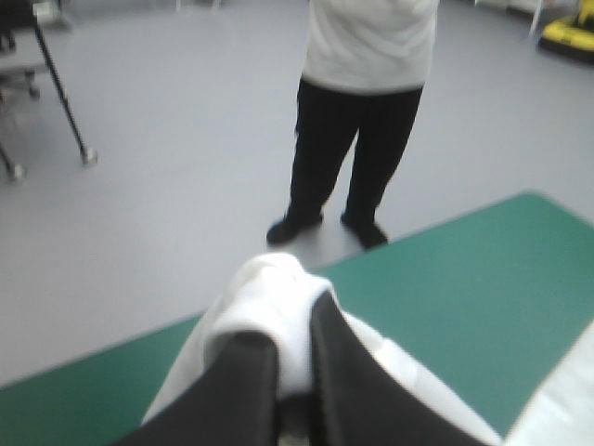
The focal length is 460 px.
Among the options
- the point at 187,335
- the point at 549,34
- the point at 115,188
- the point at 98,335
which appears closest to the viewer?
the point at 187,335

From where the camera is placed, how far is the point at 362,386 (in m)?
0.07

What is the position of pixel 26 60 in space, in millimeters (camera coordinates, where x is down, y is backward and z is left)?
(-1039, -3459, 1988)

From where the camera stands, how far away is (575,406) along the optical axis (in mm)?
573

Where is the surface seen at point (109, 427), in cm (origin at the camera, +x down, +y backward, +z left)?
(27.9, -56.8, 22.5)

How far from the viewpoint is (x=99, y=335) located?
160.1 cm

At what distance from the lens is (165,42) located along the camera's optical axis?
388.4cm

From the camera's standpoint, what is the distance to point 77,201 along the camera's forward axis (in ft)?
7.20

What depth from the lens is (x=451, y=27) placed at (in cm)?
396.8

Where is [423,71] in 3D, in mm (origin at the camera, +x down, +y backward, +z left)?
(-371, -1326, -375)

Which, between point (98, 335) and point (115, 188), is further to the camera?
point (115, 188)

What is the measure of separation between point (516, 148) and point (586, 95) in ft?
2.97

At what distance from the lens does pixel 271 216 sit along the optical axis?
206.7 cm

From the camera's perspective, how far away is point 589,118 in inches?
105.62

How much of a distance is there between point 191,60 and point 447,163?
2.16 m

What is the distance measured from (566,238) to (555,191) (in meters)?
1.50

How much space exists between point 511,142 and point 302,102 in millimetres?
1570

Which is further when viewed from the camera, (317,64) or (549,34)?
(549,34)

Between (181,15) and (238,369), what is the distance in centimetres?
486.7

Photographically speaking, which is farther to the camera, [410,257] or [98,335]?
[98,335]

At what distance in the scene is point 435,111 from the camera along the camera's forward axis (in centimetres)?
278.3

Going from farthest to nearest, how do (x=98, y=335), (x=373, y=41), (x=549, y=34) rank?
(x=549, y=34) > (x=98, y=335) > (x=373, y=41)

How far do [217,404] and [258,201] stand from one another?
2.10m
